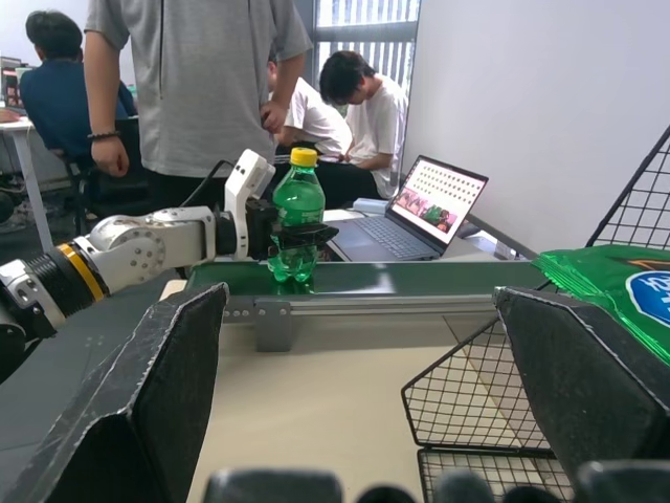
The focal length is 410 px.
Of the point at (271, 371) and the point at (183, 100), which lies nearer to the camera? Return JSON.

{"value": "point at (271, 371)"}

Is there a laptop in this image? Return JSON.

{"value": true}

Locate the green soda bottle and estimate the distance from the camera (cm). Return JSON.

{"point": [298, 214], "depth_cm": 47.9}

